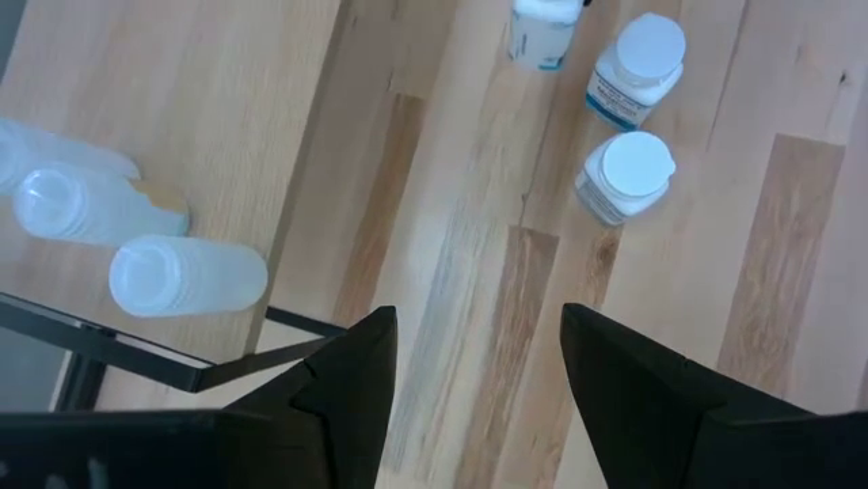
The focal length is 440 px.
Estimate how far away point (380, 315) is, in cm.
10.0
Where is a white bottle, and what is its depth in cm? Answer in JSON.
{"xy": [640, 68], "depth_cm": 26.3}
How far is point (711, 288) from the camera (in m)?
0.321
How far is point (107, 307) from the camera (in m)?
0.233
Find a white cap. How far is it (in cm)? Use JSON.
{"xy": [653, 42], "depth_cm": 26.2}
